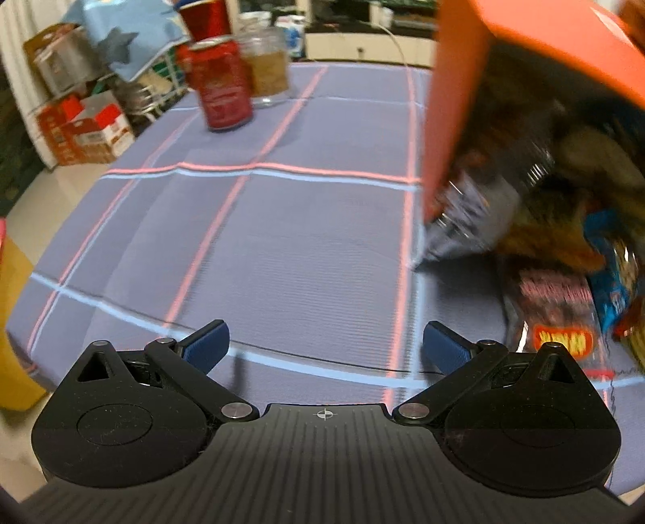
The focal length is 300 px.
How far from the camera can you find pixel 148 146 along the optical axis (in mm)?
353

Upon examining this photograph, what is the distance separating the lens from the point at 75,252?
0.237 metres

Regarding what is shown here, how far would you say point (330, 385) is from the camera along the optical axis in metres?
0.160

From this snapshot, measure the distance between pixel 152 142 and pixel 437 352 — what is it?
430 mm

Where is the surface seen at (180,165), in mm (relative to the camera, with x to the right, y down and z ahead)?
(-170, -102, 305)

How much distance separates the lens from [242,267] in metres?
0.213

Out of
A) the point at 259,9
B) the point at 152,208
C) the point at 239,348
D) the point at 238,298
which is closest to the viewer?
the point at 239,348

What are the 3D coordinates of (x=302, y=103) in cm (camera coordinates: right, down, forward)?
(-3.7, -20.7, 37.6)

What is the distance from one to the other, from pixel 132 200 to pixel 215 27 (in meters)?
1.672

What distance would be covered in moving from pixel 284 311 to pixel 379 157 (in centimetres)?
18.0

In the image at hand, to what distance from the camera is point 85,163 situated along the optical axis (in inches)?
47.03

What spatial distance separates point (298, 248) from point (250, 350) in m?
0.082

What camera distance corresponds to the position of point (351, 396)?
15.5 centimetres

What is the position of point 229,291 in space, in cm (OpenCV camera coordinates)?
(-6.9, 2.6, 20.1)

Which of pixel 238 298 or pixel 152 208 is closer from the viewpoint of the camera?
pixel 238 298

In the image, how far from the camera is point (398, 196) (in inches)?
9.81

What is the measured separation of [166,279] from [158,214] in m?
0.085

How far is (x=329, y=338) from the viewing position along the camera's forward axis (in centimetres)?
17.7

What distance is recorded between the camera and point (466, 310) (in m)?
0.182

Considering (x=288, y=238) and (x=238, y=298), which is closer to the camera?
(x=238, y=298)

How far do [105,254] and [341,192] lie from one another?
0.233 metres

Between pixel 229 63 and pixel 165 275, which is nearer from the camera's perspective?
pixel 165 275

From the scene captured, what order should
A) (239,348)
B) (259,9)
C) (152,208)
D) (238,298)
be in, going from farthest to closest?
1. (259,9)
2. (152,208)
3. (238,298)
4. (239,348)
